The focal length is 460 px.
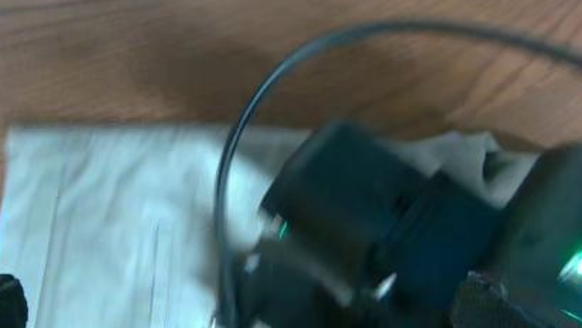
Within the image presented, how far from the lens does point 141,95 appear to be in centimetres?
33.7

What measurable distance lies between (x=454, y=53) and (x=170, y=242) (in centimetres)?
30.7

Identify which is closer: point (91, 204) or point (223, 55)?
point (91, 204)

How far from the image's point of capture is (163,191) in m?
0.31

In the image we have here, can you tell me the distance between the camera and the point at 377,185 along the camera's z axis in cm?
18.7

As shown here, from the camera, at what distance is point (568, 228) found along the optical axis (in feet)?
0.44

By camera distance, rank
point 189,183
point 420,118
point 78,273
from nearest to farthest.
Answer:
point 78,273
point 189,183
point 420,118

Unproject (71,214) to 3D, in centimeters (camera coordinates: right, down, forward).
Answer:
(-14.9, 3.4, 29.9)

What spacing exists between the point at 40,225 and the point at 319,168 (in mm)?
211

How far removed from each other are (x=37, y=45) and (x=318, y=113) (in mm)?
224

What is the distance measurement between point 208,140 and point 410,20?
0.737 feet

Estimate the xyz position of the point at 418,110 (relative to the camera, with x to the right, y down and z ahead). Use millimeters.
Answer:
(109, -47, 409)

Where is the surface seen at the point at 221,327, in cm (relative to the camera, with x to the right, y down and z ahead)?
(-4.2, 9.6, 27.4)

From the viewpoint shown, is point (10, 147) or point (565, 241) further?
point (10, 147)

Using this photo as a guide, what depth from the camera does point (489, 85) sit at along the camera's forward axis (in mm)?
438

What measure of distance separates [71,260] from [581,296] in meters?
0.27

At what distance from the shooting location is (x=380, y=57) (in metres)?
0.41

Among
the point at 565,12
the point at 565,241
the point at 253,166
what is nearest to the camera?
the point at 565,241

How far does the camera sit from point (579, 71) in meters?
0.48

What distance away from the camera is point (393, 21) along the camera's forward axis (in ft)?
1.39

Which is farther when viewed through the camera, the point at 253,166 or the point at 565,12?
the point at 565,12

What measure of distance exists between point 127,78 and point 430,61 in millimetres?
266

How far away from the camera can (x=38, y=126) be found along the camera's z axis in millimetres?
309
